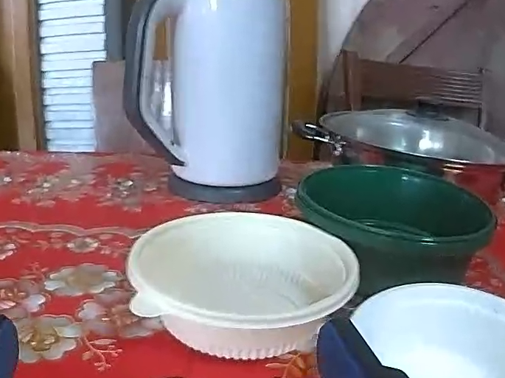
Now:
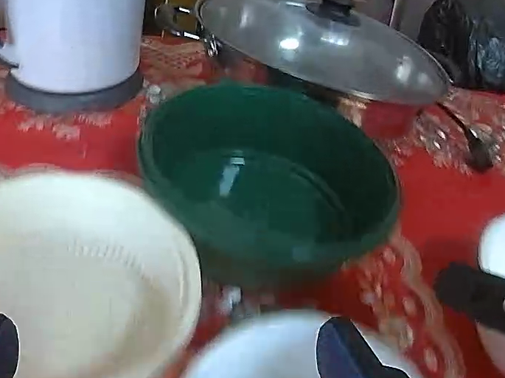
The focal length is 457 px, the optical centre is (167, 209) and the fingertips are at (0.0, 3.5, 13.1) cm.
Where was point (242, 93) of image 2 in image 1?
[367, 170]
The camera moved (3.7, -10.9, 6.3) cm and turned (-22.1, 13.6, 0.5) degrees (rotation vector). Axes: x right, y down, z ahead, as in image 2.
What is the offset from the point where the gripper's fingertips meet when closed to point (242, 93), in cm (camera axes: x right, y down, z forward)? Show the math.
In image 1: (367, 170)
Lens distortion: noticeable, but triangulation still works here
Corrected for the turn = (367, 170) rotated by (22.1, -13.6, -0.5) degrees = (260, -15)
Disparity in y = -15 - 93 = -108 px
Pixels from centre = -15 - 209 = -224 px
Depth = (focal length × move down - pixels from centre × move ahead) / disparity = (457 × (-10.9) - (-224) × 6.3) / (-108) = (-4981.3 - (-1411.2)) / (-108) = -3570.1 / (-108) = 33.1 cm
Right of the camera ≈ 5.7 cm
Down from the camera ≈ -8.6 cm
Offset = (right, down, depth) - fingertips = (5.7, -8.6, 33.1) - (0.0, 3.5, 13.1) = (5.7, -12.1, 20.0) cm
Between the fingers? no
